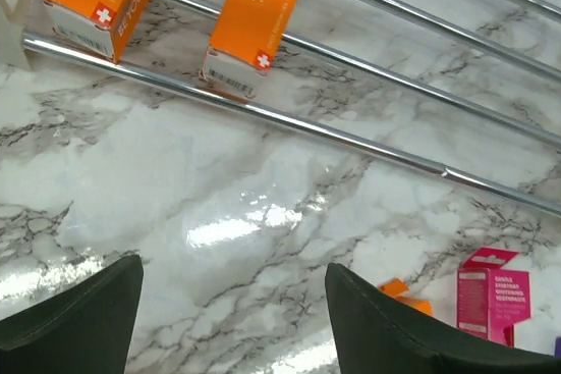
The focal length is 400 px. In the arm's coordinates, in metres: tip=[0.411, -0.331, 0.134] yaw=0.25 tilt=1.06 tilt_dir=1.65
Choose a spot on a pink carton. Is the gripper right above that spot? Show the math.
Pink carton: at (493, 292)
Spot straight below the gripper: (191, 280)
Error right in the picture ≈ 0.208 m
Error up in the picture ≈ -0.010 m
Picture right, in the arm's axes = (cos(yaw), sin(yaw)) = (cos(0.25), sin(0.25)) = (0.969, 0.247)
Picture up, in the arm's axes = (-sin(yaw), cos(yaw)) = (-0.247, 0.969)
Move = error right × picture right + error up × picture up = 0.208 × (0.969, 0.247) + (-0.010) × (-0.247, 0.969) = (0.204, 0.042) m
Target = tip + move = (0.411, -0.331) + (0.204, 0.042) = (0.615, -0.289) m
Distance to move = √(0.204² + 0.042²) = 0.208 m
Lined up (within 0.02 m)? 0.208 ≥ 0.02, so no
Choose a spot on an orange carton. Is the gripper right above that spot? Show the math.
Orange carton: at (260, 4)
Spot straight below the gripper: (191, 280)
Error right in the picture ≈ 0.025 m
Error up in the picture ≈ 0.148 m
Picture right, in the arm's axes = (cos(yaw), sin(yaw)) = (cos(0.25), sin(0.25)) = (0.969, 0.247)
Picture up, in the arm's axes = (-sin(yaw), cos(yaw)) = (-0.247, 0.969)
Move = error right × picture right + error up × picture up = 0.025 × (0.969, 0.247) + 0.148 × (-0.247, 0.969) = (-0.012, 0.150) m
Target = tip + move = (0.411, -0.331) + (-0.012, 0.150) = (0.399, -0.181) m
Distance to move = √((-0.012)² + 0.150²) = 0.150 m
Lined up (within 0.02 m)? 0.150 ≥ 0.02, so no
